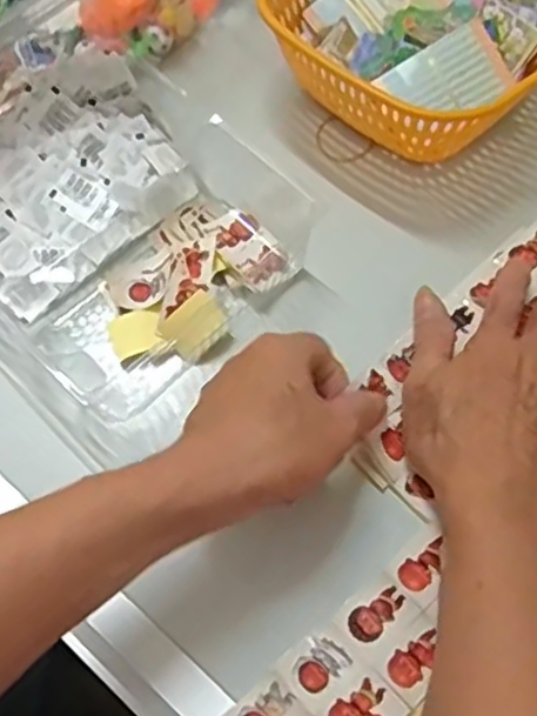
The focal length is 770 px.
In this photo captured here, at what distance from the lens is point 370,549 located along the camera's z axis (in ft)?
1.398

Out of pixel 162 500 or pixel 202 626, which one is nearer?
pixel 162 500

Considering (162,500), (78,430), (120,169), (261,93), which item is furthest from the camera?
(261,93)

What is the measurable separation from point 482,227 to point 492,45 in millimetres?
136

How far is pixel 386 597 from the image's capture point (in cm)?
41.1

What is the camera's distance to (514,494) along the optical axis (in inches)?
15.05

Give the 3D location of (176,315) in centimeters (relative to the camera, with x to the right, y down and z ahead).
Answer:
(-5.8, -2.6, 48.2)

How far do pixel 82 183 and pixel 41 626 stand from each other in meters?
0.314

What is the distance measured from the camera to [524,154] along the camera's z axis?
21.80 inches

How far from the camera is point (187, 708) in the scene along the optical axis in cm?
39.3

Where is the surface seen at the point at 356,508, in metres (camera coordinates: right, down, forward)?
(0.051, 0.087, 0.444)

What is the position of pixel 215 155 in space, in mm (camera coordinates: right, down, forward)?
(-37, -139, 536)

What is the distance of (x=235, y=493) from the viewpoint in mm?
334

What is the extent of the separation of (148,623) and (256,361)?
0.545 feet

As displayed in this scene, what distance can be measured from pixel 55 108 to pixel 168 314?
0.163 metres

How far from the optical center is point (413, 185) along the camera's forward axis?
0.547 m

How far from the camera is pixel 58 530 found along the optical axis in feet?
0.993

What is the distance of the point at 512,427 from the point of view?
418 millimetres

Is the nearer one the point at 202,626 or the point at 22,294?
the point at 202,626

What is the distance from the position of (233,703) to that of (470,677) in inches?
5.28

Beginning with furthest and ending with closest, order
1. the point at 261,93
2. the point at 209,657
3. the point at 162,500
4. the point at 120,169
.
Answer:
the point at 261,93 > the point at 120,169 > the point at 209,657 > the point at 162,500

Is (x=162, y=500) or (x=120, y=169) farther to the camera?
(x=120, y=169)

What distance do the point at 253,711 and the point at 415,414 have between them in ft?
0.588
